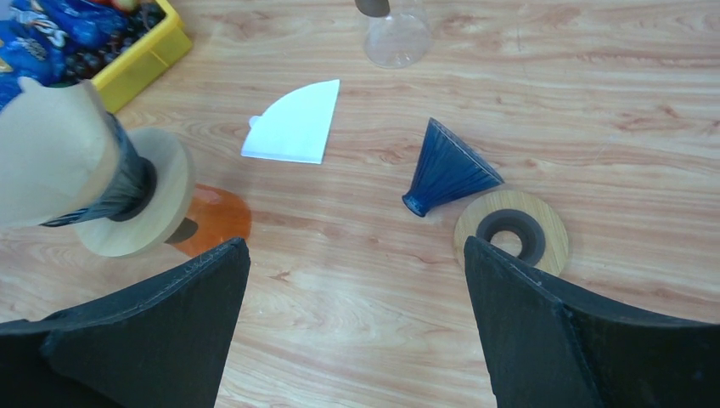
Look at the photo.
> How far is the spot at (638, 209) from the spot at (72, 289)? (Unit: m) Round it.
About 0.66 metres
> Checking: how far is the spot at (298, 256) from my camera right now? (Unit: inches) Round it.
About 16 inches
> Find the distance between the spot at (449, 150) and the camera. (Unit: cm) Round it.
About 35 centimetres
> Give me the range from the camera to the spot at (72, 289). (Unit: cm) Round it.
About 47 centimetres
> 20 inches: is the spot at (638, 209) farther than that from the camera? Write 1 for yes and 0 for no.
0
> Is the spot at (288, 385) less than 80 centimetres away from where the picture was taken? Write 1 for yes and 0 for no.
1
